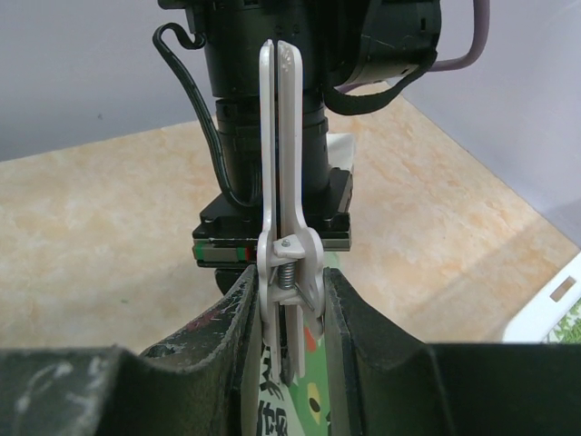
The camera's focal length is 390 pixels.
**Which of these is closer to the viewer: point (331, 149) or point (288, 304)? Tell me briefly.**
Point (288, 304), by the look of it.

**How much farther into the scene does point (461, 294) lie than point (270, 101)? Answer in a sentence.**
I'd say 33.1 centimeters.

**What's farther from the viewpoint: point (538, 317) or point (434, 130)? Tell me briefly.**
Looks like point (434, 130).

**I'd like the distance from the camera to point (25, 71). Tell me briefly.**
Close to 46.2 centimeters.

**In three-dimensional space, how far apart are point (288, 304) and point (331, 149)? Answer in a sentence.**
I get 16.6 centimeters.

